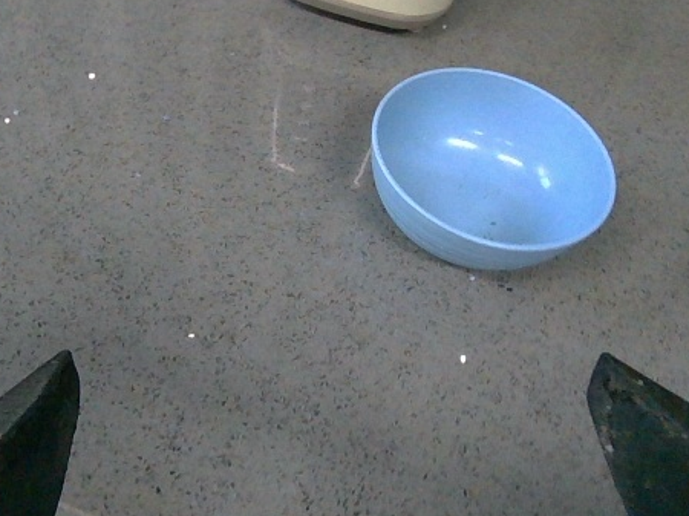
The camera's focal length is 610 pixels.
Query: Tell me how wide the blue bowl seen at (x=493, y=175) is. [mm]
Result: 128
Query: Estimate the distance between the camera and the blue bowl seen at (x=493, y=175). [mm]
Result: 380
